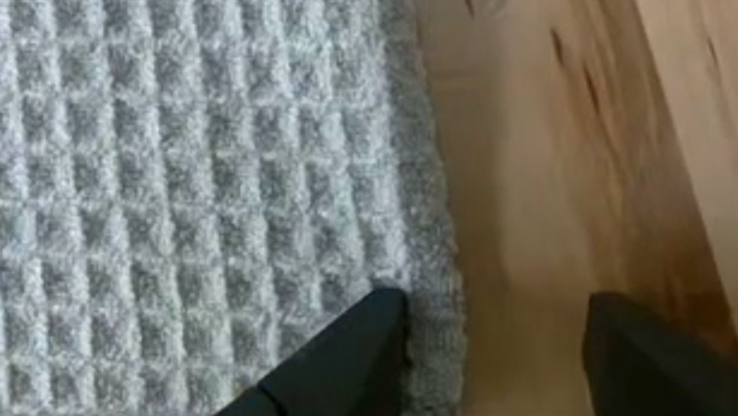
(1) is the spot at <491, 128> further away than 3 inches from cam
Solution: yes
(2) is the spot at <58, 123> further away than 9.4 inches from cam
Solution: no
(3) is the spot at <191, 395> further away than 6 inches from cam
Solution: no
(4) is the spot at <462, 265> further away than 3 inches from cam
Solution: yes
